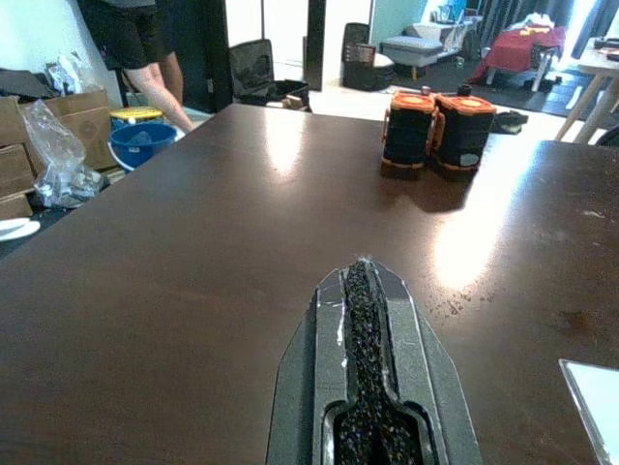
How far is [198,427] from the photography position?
226 millimetres

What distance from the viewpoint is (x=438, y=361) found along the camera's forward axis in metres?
0.07

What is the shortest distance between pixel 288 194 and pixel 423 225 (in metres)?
0.16

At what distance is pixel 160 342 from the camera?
0.906 ft

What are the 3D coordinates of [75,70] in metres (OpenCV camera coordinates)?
(-0.978, -0.716, 1.677)

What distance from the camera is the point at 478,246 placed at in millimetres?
398

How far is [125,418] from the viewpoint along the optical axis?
9.01 inches

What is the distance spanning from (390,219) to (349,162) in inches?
6.26

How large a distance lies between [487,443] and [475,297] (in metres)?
0.13

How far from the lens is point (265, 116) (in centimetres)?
72.0

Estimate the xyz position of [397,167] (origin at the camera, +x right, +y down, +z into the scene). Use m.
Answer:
(0.120, -0.102, 0.557)

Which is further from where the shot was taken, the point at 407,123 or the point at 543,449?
the point at 407,123

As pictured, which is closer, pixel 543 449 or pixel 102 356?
pixel 543 449

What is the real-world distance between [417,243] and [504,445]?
202mm

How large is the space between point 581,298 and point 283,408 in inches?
14.07

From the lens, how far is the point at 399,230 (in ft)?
1.37

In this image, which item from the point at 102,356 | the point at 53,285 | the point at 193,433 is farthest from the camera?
the point at 53,285

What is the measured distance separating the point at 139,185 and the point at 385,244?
293 millimetres

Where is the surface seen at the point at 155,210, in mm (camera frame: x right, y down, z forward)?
(-164, -32, 425)

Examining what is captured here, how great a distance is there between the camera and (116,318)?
0.29m

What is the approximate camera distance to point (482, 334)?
29.7cm

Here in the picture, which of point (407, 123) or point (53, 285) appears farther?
point (407, 123)

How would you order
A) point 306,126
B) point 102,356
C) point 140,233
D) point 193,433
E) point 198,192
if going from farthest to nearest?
point 306,126 → point 198,192 → point 140,233 → point 102,356 → point 193,433
